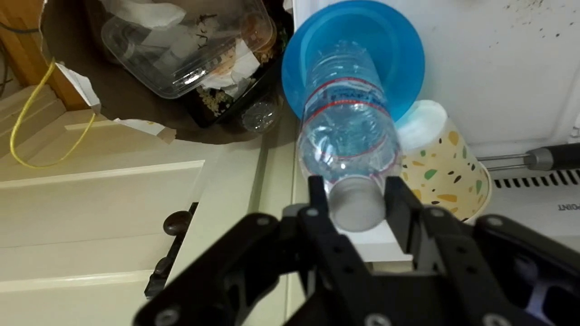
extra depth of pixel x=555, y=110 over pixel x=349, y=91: 14.1 centimeters
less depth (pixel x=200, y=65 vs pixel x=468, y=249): pixel x=468, y=249
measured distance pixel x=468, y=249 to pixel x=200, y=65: 53.6 centimeters
